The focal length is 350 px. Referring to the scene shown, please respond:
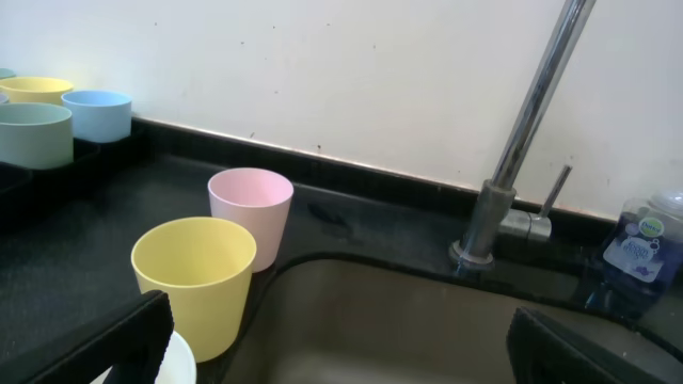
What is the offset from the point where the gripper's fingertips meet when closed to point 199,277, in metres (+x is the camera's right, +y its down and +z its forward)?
(-0.111, 0.030, 0.177)

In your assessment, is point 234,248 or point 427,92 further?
point 427,92

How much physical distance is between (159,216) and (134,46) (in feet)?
0.885

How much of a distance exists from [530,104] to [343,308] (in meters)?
0.265

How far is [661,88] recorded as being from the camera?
442 mm

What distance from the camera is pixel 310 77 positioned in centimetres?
47.8

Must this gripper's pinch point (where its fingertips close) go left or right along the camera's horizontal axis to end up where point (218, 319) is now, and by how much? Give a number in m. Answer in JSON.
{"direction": "left", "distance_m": 0.080}

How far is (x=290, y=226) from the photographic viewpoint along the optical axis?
411mm

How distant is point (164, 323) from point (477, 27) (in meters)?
0.469

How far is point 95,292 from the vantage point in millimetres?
281

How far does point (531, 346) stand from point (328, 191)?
1.400 feet

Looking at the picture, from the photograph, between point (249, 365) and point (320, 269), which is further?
point (320, 269)

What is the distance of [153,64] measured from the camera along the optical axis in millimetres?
496

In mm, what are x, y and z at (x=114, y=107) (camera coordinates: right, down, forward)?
(-283, -111, 435)

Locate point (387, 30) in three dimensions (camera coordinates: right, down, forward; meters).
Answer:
(0.061, -0.211, 0.444)

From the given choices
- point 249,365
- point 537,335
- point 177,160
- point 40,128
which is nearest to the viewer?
point 537,335

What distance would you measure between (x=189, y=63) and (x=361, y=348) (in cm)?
43.6

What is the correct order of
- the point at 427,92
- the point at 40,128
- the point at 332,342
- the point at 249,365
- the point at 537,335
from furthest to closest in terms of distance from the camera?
the point at 427,92, the point at 40,128, the point at 332,342, the point at 249,365, the point at 537,335

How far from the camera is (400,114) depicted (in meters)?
0.483

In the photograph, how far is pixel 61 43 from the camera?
0.503 m

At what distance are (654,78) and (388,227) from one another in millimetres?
386

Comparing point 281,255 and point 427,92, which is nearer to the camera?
point 281,255

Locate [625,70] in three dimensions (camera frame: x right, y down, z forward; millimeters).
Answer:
(362, -158, 439)

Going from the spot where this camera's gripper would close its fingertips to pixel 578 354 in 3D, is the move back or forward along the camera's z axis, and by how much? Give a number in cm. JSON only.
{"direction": "back", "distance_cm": 2.8}

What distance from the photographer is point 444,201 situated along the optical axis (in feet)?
1.638

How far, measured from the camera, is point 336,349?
0.293 meters

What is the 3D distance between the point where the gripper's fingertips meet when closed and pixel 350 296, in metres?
0.256
